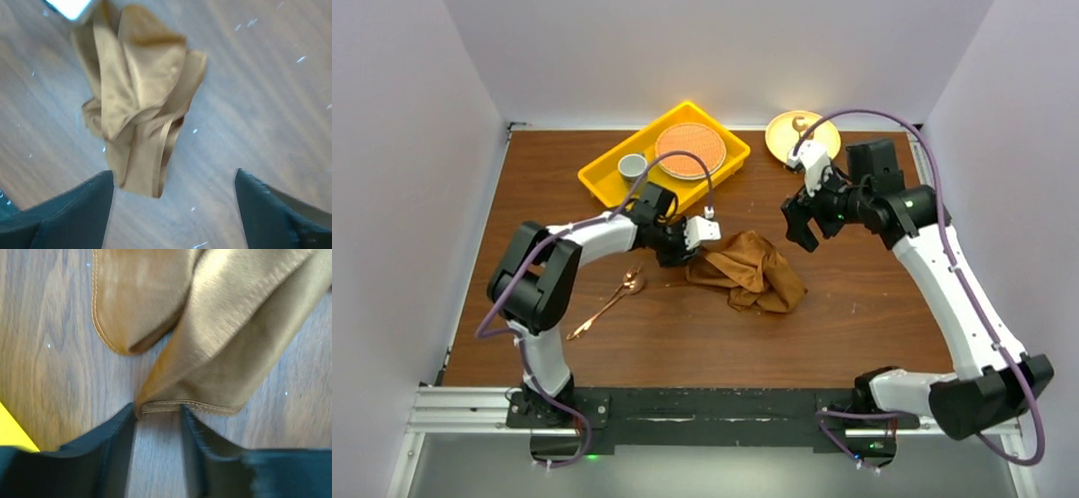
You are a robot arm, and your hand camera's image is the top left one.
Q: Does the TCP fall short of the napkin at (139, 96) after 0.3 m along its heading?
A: No.
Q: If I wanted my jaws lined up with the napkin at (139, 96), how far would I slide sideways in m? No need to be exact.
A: Just about 0.04 m left.
